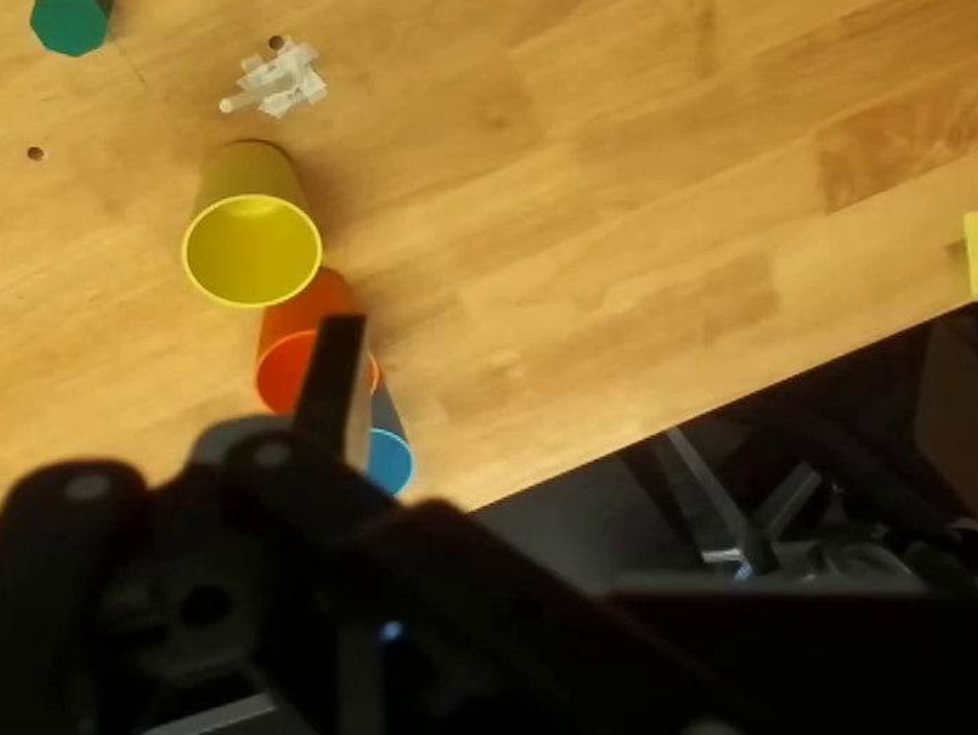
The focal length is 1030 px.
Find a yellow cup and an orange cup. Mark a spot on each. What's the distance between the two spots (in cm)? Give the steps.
Yellow cup: pixel (252, 246), depth ≈ 63.2 cm
Orange cup: pixel (291, 320), depth ≈ 63.3 cm
Gap across the image ≈ 5.1 cm
Depth gap = 63.3 - 63.2 = 0.1 cm
Total distance = √(gap across the image² + depth gap²) = √(5.1² + 0.1²) = 5.1 cm
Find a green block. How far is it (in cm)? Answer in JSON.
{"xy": [71, 13], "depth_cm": 53.6}
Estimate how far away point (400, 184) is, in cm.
67.2
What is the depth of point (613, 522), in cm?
130.0
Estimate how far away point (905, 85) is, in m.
0.70
